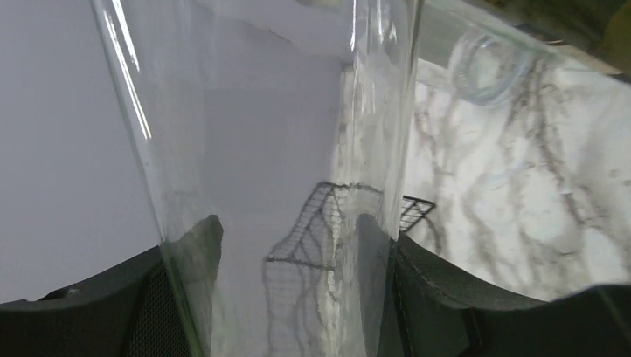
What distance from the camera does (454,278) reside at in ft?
0.282

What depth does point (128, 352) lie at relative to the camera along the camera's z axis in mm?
68

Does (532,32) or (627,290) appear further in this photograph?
(532,32)

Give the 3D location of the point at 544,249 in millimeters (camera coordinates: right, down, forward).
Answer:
(193, 60, 320)

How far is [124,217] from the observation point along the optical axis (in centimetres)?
56.0

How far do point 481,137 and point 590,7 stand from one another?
0.234 m

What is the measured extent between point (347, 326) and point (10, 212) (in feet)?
1.945

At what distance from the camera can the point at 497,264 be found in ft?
1.175

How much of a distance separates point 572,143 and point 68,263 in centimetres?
60.9

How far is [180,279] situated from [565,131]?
347 millimetres

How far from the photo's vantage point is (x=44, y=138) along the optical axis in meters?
0.544

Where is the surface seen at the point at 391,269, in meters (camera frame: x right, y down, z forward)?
(0.020, 0.023, 0.097)

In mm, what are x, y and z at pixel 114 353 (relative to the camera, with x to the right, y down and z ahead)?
(-34, 29, 62)

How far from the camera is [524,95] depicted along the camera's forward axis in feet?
1.229

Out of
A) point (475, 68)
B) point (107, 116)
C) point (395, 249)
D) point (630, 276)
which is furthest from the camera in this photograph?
point (107, 116)

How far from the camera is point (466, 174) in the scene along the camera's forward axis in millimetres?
423

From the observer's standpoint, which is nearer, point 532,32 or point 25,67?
point 532,32

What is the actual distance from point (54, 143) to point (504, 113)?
0.602 m

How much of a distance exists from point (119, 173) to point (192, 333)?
1.779 ft

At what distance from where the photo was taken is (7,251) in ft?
1.609

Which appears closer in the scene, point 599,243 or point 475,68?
point 599,243

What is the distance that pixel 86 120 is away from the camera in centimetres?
57.4

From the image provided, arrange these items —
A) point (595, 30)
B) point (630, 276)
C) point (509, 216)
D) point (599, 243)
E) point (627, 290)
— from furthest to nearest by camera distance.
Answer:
point (509, 216)
point (599, 243)
point (630, 276)
point (595, 30)
point (627, 290)
